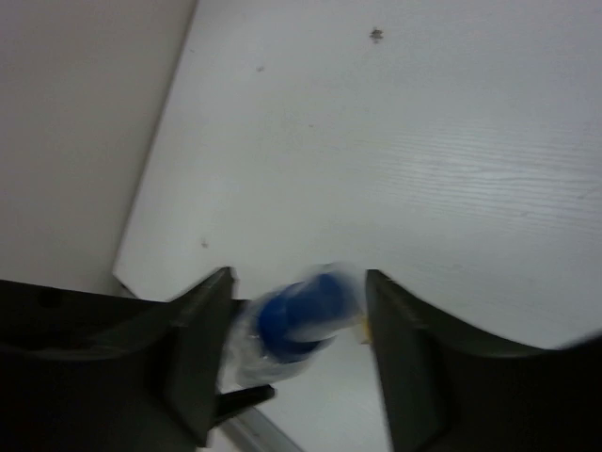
Query: I need to know which is nearer the camera, pixel (106,131) or pixel (334,167).
Result: pixel (334,167)
Query: What is the distance between the camera and pixel (312,377)? A rough figure will do.
Result: 0.37 m
Query: Measure pixel (106,131) to pixel (576,200), straight line. A rough figure will do.
Result: 0.73 m
Query: dist pixel (444,218) to pixel (334,167)? A rough figure will do.
Result: 0.14 m
Query: Please give distance of pixel (312,377) from pixel (581,137). A rough figure will do.
Result: 0.30 m
Query: How far does the camera sit from pixel (576,200)? A rough figure will do.
Result: 0.25 m
